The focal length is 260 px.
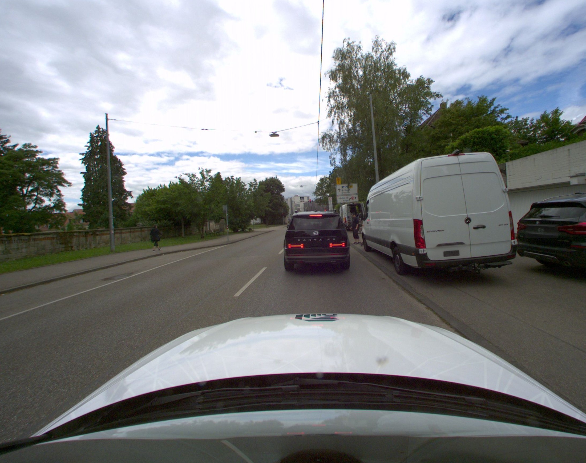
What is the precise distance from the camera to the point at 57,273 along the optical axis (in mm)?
10367

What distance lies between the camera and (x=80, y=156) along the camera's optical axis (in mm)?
47059

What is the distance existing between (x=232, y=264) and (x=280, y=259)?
169 centimetres

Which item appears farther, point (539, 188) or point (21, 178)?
point (21, 178)

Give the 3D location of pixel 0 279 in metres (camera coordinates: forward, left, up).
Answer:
(9.73, 9.86, -1.56)

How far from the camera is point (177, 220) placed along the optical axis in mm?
31107

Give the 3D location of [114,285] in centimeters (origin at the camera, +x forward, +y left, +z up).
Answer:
(776, 494, -147)

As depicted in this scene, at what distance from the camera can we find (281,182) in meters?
61.9

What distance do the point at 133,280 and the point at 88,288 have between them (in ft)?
3.46

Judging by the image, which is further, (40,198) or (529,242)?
(40,198)

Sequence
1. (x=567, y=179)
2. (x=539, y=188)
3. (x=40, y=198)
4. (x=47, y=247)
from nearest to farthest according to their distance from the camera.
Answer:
(x=567, y=179), (x=539, y=188), (x=47, y=247), (x=40, y=198)

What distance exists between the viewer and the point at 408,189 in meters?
5.32

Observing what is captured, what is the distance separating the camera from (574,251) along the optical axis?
4.32m

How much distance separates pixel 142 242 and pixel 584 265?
1060 inches

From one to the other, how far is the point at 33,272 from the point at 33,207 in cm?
4925

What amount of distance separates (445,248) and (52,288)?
1065 cm

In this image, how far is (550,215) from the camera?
474 cm

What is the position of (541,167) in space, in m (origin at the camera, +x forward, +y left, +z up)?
(9.56, -10.07, 2.53)

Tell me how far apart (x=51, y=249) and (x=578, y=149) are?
25.5 meters

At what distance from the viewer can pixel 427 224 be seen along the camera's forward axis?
4.87 meters

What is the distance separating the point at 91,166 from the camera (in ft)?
155

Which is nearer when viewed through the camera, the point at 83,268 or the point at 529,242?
the point at 529,242

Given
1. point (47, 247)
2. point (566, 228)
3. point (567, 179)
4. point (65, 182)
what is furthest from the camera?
point (65, 182)
